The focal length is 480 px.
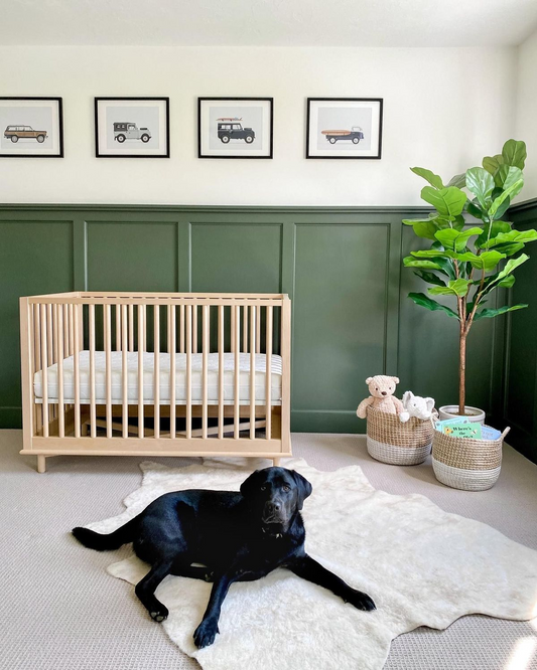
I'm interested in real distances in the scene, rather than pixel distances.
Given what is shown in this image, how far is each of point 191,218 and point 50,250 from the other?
894 mm

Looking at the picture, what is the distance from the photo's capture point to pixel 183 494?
63.7 inches

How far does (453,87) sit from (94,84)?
7.03 feet

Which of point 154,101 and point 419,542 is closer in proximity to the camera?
point 419,542

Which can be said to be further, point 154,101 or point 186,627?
point 154,101

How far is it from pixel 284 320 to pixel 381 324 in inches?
37.7

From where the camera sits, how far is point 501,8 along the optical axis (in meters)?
2.40

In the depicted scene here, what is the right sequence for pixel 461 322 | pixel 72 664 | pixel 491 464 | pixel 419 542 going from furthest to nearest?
pixel 461 322
pixel 491 464
pixel 419 542
pixel 72 664

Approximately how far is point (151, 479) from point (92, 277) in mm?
1389

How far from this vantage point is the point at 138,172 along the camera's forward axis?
290 centimetres

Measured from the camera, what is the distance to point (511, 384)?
2.82 metres

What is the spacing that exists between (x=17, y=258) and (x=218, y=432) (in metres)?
1.73

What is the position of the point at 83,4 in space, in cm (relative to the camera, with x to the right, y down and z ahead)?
(-94, -168, 242)

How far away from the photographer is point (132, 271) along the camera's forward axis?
295 cm

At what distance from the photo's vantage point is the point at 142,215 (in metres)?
2.90

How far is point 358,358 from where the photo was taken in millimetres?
2965

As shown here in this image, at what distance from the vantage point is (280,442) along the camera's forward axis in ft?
7.45

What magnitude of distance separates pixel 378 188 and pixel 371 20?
0.87 m

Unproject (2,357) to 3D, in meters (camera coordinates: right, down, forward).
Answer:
(-1.65, 0.14, 2.97)

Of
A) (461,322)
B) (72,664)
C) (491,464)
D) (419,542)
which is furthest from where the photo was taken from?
(461,322)

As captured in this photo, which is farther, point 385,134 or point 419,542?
point 385,134

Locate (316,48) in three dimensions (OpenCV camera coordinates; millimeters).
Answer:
(285, -1688, 2814)

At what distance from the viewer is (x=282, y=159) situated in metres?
2.88
